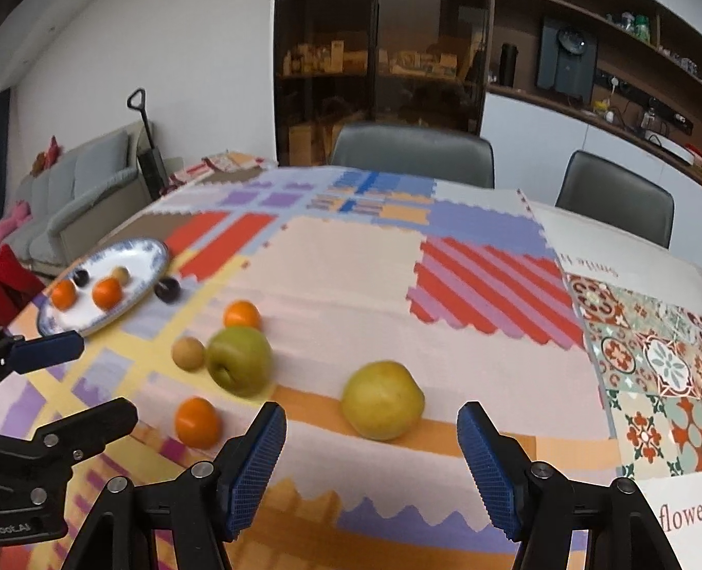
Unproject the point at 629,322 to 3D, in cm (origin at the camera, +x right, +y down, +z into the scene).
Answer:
(34.4, 3.4, 28.0)

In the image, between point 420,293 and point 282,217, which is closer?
point 420,293

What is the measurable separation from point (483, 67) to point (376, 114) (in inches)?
18.62

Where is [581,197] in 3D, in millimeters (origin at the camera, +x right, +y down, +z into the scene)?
(596, -252, 654)

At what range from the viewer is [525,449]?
172 mm

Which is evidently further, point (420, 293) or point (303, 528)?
point (420, 293)

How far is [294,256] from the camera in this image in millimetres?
369

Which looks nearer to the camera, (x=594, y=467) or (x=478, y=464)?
(x=478, y=464)

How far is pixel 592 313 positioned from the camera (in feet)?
0.96

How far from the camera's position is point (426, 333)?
0.27m

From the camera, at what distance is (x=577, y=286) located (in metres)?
0.33

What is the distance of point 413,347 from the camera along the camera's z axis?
25.4cm

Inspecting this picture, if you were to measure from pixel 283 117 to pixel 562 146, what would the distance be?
113.2 cm

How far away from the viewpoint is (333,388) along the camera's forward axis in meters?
0.22

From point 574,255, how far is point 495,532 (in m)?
0.42

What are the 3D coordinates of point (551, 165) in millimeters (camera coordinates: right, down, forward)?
(708, -459, 927)

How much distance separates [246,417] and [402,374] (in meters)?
0.11

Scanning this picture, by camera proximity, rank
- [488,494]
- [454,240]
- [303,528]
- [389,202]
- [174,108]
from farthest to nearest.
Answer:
[174,108], [389,202], [454,240], [303,528], [488,494]

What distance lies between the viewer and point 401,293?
1.029 ft

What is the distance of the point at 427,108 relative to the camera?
117.7cm

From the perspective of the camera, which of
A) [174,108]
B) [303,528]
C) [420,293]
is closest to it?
[303,528]

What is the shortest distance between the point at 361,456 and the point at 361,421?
0.03 metres

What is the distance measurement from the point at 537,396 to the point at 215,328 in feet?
0.93
